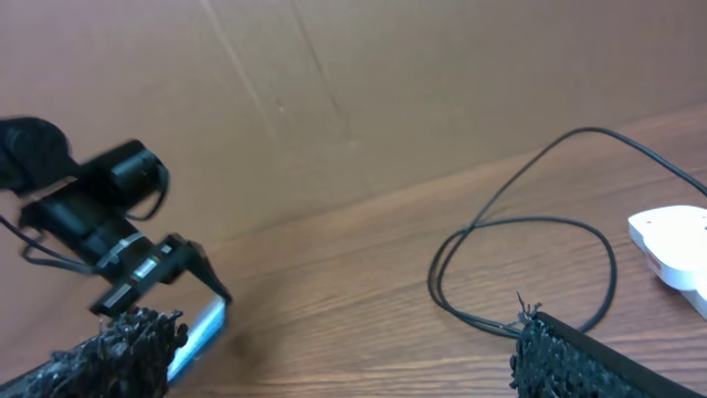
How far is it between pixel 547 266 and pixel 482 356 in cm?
13.0

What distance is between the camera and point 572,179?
497 mm

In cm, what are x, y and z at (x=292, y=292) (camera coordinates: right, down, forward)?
(-8.9, 14.5, 54.9)

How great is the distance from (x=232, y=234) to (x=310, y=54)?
445 millimetres

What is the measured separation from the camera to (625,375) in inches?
2.43

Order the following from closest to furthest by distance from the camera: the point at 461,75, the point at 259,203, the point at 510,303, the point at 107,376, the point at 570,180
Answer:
the point at 107,376 < the point at 510,303 < the point at 570,180 < the point at 461,75 < the point at 259,203

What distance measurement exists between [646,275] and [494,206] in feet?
0.689

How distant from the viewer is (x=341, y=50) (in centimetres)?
58.9

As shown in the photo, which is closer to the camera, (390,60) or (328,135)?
(390,60)

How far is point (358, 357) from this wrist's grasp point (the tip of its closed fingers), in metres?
0.328

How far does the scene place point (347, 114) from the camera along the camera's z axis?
2.100ft

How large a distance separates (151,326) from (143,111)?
29.37 inches

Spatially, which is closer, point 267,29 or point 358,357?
point 358,357

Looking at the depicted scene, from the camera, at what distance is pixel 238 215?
792 mm

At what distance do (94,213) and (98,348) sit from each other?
360 millimetres

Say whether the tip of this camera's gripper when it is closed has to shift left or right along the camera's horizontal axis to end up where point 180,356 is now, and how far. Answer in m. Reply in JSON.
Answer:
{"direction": "left", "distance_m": 0.157}

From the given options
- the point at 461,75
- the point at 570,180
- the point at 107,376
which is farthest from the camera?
the point at 461,75

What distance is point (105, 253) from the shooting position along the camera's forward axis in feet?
1.167

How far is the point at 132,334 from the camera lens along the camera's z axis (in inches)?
3.01

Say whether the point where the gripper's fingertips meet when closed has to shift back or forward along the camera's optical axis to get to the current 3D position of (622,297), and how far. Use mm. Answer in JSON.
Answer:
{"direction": "forward", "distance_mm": 229}

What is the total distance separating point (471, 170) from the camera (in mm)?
635

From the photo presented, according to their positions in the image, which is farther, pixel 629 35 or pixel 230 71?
pixel 230 71

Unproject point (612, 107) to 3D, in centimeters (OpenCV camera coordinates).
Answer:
(41.5, -14.2, 56.1)

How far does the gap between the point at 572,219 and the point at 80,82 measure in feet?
2.887

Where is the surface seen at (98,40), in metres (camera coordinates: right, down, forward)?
(-0.460, -0.287, 0.649)

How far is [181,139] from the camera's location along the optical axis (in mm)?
721

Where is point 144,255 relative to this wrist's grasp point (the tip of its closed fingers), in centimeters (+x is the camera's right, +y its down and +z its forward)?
(-21.1, 2.5, 27.0)
